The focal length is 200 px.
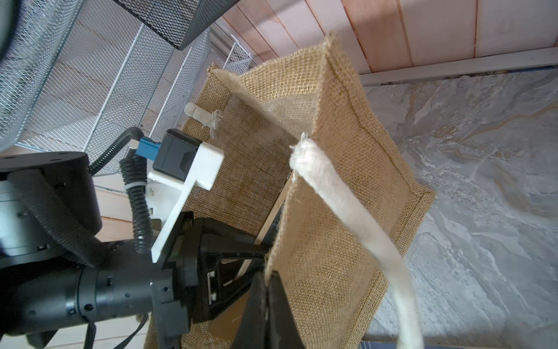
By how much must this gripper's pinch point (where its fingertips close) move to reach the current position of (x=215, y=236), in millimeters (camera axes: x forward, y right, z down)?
(64, -43, -2)

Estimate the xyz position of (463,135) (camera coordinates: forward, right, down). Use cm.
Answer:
(23.3, 23.4, -4.1)

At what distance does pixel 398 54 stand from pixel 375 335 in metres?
0.374

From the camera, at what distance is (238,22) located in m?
0.414

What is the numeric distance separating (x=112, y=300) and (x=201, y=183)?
0.097 meters

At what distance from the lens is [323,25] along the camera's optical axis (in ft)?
1.102

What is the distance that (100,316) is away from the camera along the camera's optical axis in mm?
138

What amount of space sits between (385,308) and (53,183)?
0.326 meters

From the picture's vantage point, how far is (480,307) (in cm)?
18.4

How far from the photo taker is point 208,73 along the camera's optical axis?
22.3 cm

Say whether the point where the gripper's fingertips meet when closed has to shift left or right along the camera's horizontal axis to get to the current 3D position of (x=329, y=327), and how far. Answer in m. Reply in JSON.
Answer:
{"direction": "right", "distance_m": 0.053}

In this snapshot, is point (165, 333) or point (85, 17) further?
point (85, 17)

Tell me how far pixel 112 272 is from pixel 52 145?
34.3cm

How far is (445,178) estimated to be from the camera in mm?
232

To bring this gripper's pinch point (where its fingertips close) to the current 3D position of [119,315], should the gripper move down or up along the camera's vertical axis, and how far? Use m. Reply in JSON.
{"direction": "down", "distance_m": 0.046}

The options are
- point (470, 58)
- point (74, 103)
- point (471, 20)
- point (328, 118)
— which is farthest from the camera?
point (74, 103)

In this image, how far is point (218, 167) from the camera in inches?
5.64

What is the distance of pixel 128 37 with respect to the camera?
361 millimetres

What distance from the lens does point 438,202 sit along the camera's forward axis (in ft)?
0.752

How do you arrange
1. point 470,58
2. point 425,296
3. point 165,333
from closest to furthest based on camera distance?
point 165,333 < point 425,296 < point 470,58

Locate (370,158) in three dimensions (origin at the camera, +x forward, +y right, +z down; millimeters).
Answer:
(145, 76, -10)

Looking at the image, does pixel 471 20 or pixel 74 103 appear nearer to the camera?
pixel 471 20

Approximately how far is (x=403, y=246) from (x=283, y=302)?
22.3cm

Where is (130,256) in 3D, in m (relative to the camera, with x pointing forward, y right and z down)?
(0.145, -0.102, 0.058)

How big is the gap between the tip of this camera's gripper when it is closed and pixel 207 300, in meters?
0.079

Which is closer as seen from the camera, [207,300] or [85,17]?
[207,300]

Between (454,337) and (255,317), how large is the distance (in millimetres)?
245
